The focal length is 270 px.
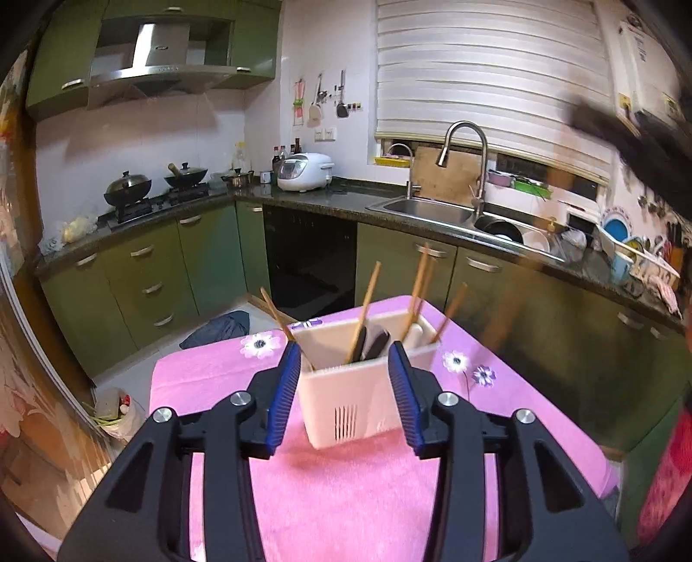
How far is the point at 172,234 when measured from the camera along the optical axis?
47.92 inches

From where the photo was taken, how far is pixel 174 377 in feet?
1.206

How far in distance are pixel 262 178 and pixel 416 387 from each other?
2.024 m

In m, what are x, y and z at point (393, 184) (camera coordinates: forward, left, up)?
(1.467, -0.292, 0.582)

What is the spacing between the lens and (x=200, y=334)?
59.45 inches

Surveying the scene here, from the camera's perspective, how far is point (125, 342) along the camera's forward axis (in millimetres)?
1111

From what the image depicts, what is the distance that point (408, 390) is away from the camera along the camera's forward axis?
0.084 meters

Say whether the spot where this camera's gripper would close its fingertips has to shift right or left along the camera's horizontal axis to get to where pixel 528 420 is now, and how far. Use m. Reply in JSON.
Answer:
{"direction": "right", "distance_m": 0.056}

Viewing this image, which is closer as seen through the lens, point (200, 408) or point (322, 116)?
point (200, 408)

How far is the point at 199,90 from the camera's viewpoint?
133.4cm

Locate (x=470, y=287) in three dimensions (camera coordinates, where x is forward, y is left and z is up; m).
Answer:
(0.843, -0.436, -0.013)

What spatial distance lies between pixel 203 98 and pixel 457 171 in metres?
1.876

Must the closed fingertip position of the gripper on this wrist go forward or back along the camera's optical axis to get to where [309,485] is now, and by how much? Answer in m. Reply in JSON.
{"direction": "forward", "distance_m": 0.112}

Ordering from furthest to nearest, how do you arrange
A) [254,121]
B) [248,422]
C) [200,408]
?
[254,121]
[200,408]
[248,422]

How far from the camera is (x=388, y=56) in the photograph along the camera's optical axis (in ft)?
3.835

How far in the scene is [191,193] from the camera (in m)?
1.402

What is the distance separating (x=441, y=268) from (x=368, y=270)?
1.048 ft

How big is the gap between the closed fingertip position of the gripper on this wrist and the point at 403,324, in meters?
0.170

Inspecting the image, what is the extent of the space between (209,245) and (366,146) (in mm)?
1117

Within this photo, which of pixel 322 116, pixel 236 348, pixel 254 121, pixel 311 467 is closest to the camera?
pixel 311 467

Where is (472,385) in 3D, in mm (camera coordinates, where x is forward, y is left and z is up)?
(375, -210, -165)

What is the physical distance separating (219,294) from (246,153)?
120.5 centimetres

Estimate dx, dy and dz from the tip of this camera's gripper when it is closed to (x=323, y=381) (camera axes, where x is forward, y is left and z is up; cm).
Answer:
(8.4, 1.7, -4.7)

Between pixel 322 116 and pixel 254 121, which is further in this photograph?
pixel 254 121

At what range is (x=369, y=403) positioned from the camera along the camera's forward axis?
0.841 ft

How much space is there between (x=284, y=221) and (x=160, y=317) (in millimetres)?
935

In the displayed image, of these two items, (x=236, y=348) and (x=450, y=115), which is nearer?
(x=236, y=348)
